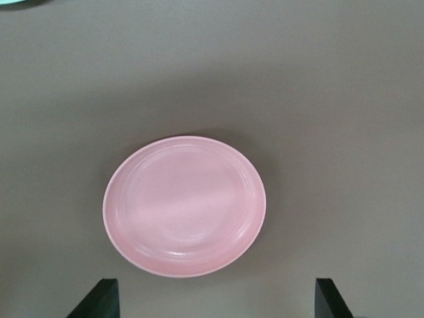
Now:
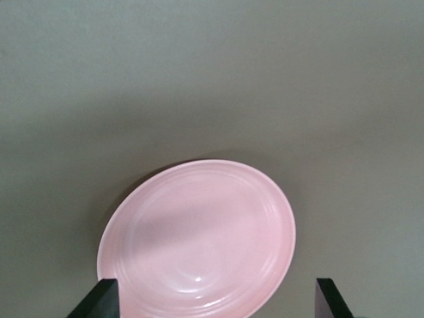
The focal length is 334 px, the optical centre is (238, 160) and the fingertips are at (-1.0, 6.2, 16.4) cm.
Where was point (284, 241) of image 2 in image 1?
[257, 211]
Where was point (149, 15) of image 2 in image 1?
[149, 17]
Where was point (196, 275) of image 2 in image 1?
[183, 229]
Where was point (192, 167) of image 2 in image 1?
[180, 141]
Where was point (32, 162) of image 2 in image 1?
[57, 129]
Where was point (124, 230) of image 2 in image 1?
[123, 187]
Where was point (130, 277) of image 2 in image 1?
[130, 222]
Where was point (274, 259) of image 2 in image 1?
[248, 224]
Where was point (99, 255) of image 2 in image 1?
[104, 205]
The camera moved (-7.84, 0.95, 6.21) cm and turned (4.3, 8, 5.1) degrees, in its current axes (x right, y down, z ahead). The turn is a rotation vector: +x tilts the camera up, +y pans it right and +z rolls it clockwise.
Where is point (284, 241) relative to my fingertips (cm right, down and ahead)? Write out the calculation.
In image 1: (257, 211)
Lens distortion: small
With the camera's turn undone = (257, 211) rotated by (-4.3, -8, -5.1) degrees = (216, 237)
Parallax in x = 216 − 284 = -68 px
Pixels from centre = 216 − 238 = -22 px
Depth = (focal length × move right − pixels from centre × move ahead) ÷ parallax = (334 × (-7.84) − (-22) × 6.21) ÷ (-68) = (-2618.56 − (-136.62)) ÷ (-68) = -2481.94 ÷ (-68) = 36.5 cm
Right of the camera ≈ 5.0 cm
Down from the camera ≈ 9.0 cm
From the fingertips = (right, down, depth) − fingertips = (5.0, 9.0, 36.5) − (-1.0, 6.2, 16.4) = (6.0, 2.8, 20.1) cm
If I closed now, would that point be between the fingertips? no
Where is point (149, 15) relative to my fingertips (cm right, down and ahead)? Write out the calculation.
In image 1: (149, 17)
Lens distortion: small
With the camera's turn undone = (149, 17) rotated by (-4.3, -8, -5.1) degrees = (88, 50)
Parallax in x = 88 − 149 = -61 px
Pixels from centre = 88 − 238 = -150 px
Depth = (focal length × move right − pixels from centre × move ahead) ÷ parallax = (334 × (-7.84) − (-150) × 6.21) ÷ (-61) = (-2618.56 − (-931.5)) ÷ (-61) = -1687.06 ÷ (-61) = 27.7 cm
Right of the camera = (x − centre x) × depth ÷ focal length = (149 − 238) × 27.7 ÷ 334 = -7.4 cm
Down from the camera = (y − centre y) × depth ÷ focal length = (15 − 160) × 27.7 ÷ 334 = -12.0 cm
From the fingertips = (right, down, depth) − fingertips = (-7.4, -12.0, 27.7) − (-1.0, 6.2, 16.4) = (-6.4, -18.2, 11.3) cm
If I closed now, would that point be between the fingertips? no
